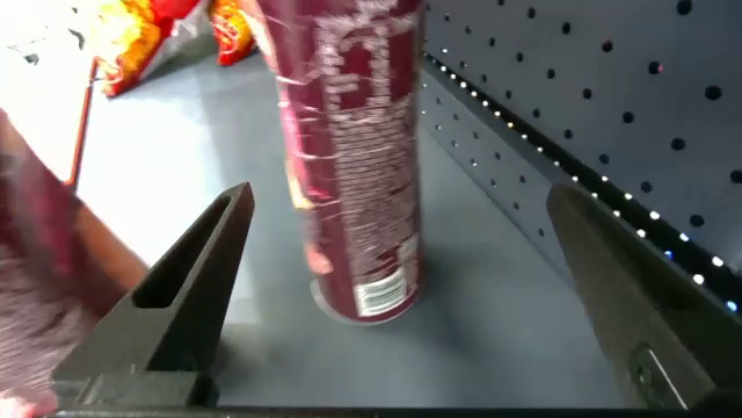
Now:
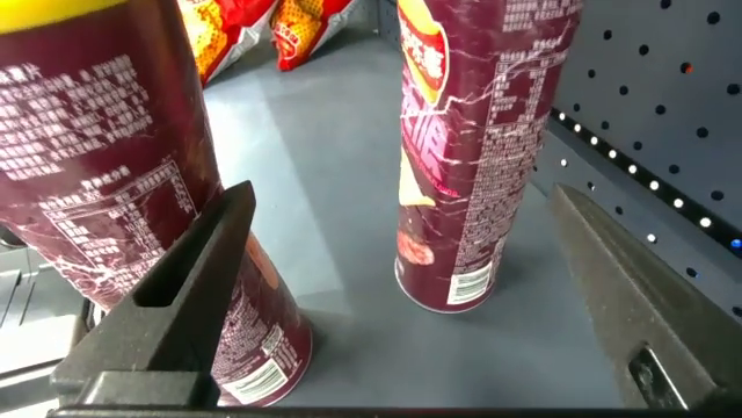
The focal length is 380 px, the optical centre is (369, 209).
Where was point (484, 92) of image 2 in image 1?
[312, 69]
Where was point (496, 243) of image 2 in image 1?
[399, 248]
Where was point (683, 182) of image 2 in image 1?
[611, 173]
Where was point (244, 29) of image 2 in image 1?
[177, 22]
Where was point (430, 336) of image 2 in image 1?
[346, 350]
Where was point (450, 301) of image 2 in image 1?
[365, 312]
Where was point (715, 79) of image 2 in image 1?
[637, 57]
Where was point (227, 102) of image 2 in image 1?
[161, 99]
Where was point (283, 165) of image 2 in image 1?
[210, 166]
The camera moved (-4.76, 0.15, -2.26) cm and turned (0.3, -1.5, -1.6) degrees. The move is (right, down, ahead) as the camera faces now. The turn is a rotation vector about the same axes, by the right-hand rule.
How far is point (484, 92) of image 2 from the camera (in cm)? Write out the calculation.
Match in image 1: (312, 69)
Lens distortion: small
Corrected for the turn = (312, 69) rotated by (-0.3, 1.5, 1.6) degrees = (326, 70)
Shift in x = 326 - 484 = -158 px
Pixels from centre = 326 - 369 = -43 px
Depth = (focal length · move right - pixels from centre · move ahead) / shift = (380 · (-4.76) - (-43) · (-2.26)) / (-158) = (-1808.8 - 97.18) / (-158) = -1905.98 / (-158) = 12.1 cm
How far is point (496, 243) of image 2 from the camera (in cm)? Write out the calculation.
Match in image 1: (399, 248)
Lens distortion: small
Corrected for the turn = (399, 248) rotated by (-0.3, 1.5, 1.6) degrees = (408, 251)
Shift in x = 408 - 496 = -88 px
Pixels from centre = 408 - 369 = 39 px
Depth = (focal length · move right - pixels from centre · move ahead) / shift = (380 · (-4.76) - 39 · (-2.26)) / (-88) = (-1808.8 - (-88.14)) / (-88) = -1720.66 / (-88) = 19.6 cm
